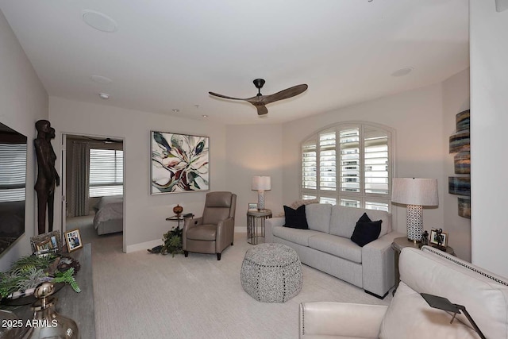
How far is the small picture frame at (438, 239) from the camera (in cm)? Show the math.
Edge pixels: (429, 238), (447, 238)
Physical size: about 20.7 cm
Size in pixels = 447 - 429 = 18 px
Focal length: about 230 px
Depth = focal length * physical size / size in pixels = 230 * 20.7 / 18 = 264.5 cm
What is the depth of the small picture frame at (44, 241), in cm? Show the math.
Edge pixels: (30, 241), (61, 241)
Physical size: about 31.2 cm
Size in pixels = 61 - 30 = 31 px
Depth = focal length * physical size / size in pixels = 230 * 31.2 / 31 = 231.5 cm
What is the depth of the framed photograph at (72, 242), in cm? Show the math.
Edge pixels: (71, 230), (75, 250)
Physical size: about 22.5 cm
Size in pixels = sqrt((75 - 71)^2 + (250 - 230)^2) = 20 px
Depth = focal length * physical size / size in pixels = 230 * 22.5 / 20 = 258.8 cm
